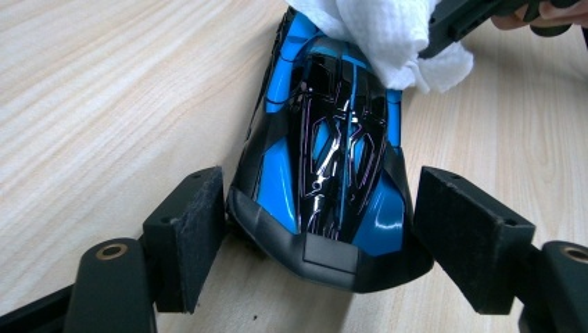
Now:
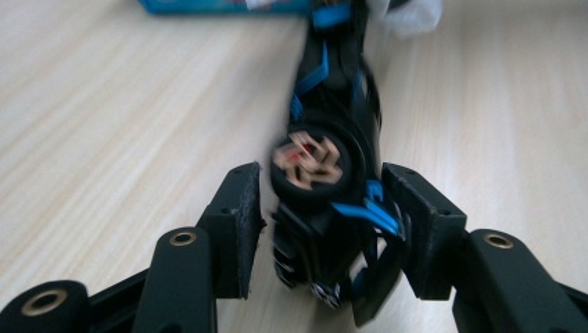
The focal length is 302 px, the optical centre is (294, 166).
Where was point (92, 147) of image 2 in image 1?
[61, 41]
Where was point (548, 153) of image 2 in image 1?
[521, 182]
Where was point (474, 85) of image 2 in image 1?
[473, 103]
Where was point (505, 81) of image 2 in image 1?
[498, 108]
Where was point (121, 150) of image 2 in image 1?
[100, 56]
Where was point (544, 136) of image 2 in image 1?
[520, 167]
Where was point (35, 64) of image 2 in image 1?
out of view
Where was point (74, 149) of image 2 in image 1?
[34, 35]
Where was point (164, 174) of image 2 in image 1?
[151, 98]
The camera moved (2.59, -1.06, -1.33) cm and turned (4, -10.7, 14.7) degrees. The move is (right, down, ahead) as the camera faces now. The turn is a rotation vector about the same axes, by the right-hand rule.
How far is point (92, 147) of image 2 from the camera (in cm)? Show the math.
In image 1: (61, 41)
Lens distortion: small
With the camera's turn undone = (61, 41) rotated by (-4, 10.7, -14.7) degrees = (126, 125)
Shift in x = 126 − 92 = 34 px
Pixels from centre = 126 − 294 = -168 px
Depth = (focal length × move right − pixels from centre × move ahead) ÷ shift = (302 × 2.59 − (-168) × (-1.33)) ÷ 34 = (782.18 − 223.44) ÷ 34 = 558.74 ÷ 34 = 16.4 cm
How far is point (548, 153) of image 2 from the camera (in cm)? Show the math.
In image 1: (521, 182)
Lens distortion: small
With the camera's turn undone = (521, 182) rotated by (-4, 10.7, -14.7) degrees = (623, 131)
Shift in x = 623 − 548 = 75 px
Pixels from centre = 623 − 294 = 329 px
Depth = (focal length × move right − pixels from centre × move ahead) ÷ shift = (302 × 2.59 − 329 × (-1.33)) ÷ 75 = (782.18 − (-437.57)) ÷ 75 = 1219.75 ÷ 75 = 16.3 cm
